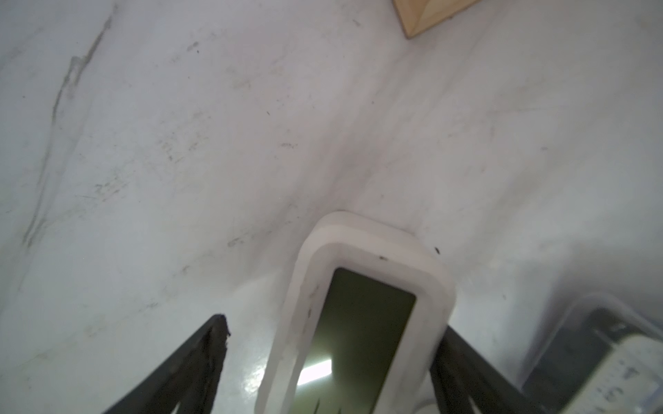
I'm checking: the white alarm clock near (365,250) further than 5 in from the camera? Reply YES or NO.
NO
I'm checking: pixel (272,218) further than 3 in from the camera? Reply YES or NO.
YES
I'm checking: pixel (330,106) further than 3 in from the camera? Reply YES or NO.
YES
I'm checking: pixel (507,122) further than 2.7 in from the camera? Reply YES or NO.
YES
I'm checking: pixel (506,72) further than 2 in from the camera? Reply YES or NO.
YES
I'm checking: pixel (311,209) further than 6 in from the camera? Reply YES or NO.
NO
